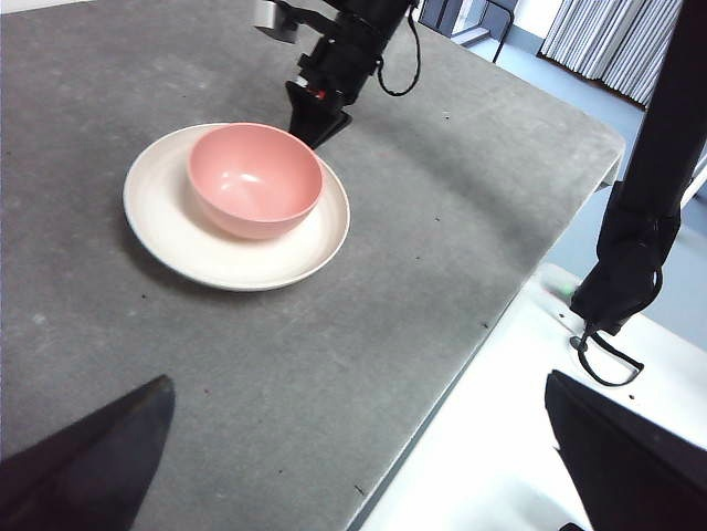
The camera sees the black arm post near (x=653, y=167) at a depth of 0.451 meters.
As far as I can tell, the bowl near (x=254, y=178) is 0.543 meters from the camera.
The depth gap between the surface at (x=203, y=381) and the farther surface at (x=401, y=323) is 0.092 meters.
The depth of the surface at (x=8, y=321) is 0.401 meters.
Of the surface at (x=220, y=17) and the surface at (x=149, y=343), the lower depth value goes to the surface at (x=149, y=343).
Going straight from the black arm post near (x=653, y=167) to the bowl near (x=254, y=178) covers 0.388 meters.
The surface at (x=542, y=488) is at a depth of 0.411 meters.
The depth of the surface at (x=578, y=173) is 0.796 meters.
